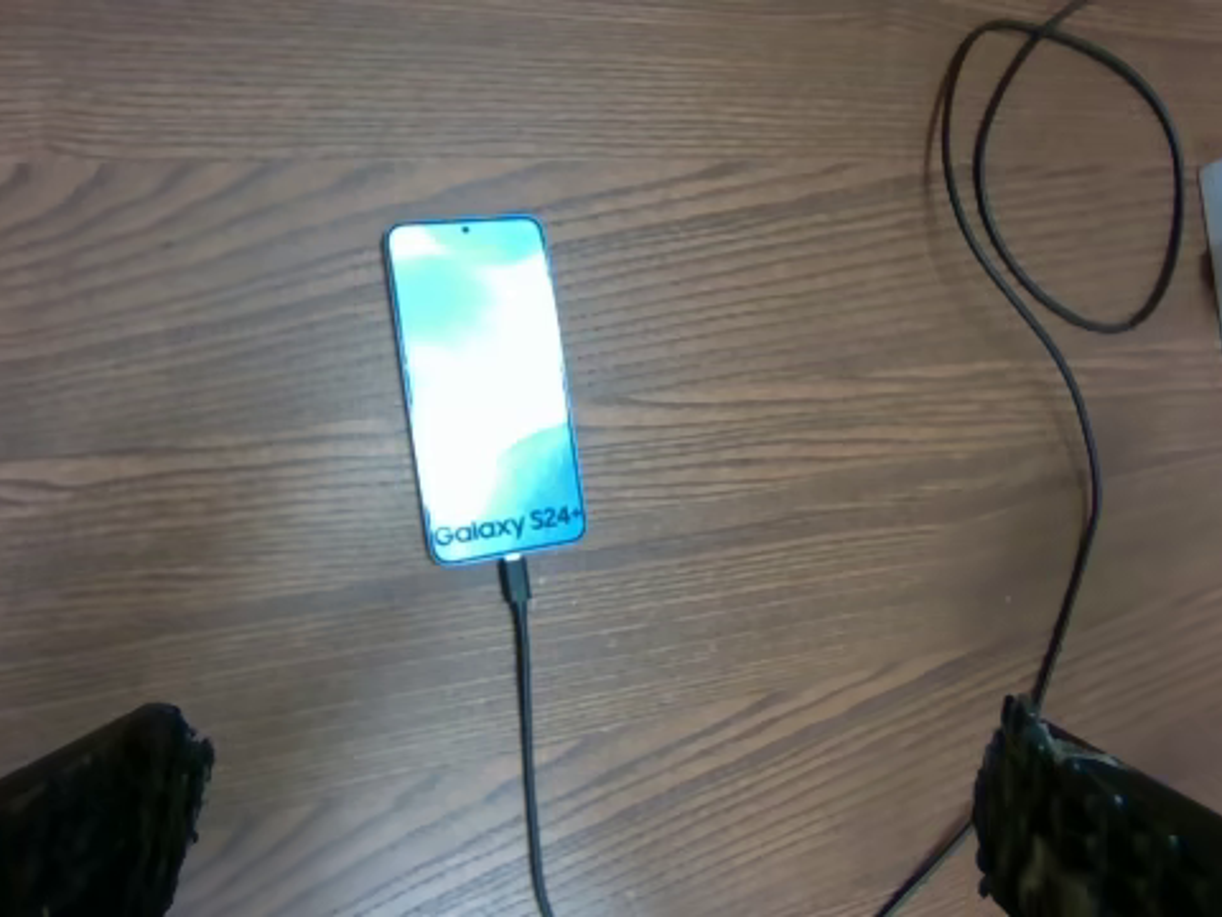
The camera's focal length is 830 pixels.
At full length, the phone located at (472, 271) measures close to 16 centimeters.
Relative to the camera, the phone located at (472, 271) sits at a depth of 38 centimeters.
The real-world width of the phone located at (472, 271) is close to 7 centimeters.
